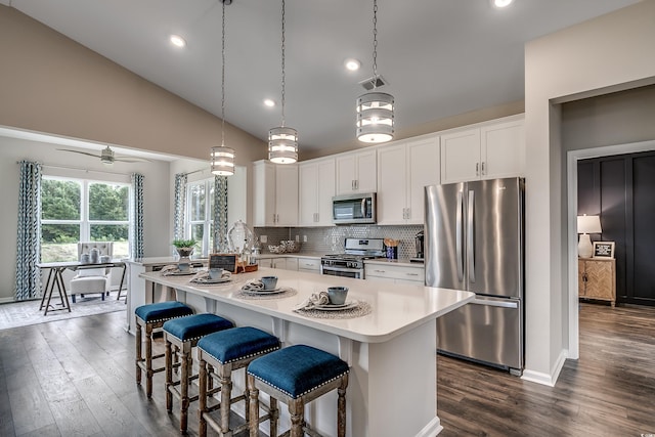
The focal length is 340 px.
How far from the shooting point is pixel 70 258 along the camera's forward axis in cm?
695

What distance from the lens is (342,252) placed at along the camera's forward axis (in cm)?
537

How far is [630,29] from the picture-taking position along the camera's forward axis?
8.30 ft

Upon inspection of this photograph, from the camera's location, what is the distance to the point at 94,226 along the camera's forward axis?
23.9 feet

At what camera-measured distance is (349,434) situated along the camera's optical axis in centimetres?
174

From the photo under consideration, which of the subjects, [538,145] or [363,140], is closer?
[363,140]

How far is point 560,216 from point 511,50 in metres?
1.63

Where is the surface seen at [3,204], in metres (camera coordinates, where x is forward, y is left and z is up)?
(6.07, 5.85, 0.26)

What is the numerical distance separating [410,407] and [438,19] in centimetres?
292

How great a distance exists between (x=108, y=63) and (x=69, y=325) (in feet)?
11.7

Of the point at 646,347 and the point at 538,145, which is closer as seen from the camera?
the point at 538,145

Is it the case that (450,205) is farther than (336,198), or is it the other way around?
(336,198)

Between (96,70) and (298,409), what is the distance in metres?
4.49

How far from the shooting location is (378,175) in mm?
4594

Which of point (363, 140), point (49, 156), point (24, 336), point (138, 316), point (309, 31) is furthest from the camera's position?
point (49, 156)

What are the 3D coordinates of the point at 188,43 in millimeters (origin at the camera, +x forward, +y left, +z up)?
(3668, 1513, 1909)

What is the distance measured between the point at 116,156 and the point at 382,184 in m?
5.97

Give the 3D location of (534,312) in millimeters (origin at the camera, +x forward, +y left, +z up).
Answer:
(2932, -1807, -821)

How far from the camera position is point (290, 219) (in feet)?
18.6

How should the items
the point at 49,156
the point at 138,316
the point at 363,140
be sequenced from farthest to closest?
the point at 49,156 → the point at 138,316 → the point at 363,140

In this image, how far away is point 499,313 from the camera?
3.06m

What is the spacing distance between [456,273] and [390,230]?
1608 mm

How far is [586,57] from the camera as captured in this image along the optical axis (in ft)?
8.87
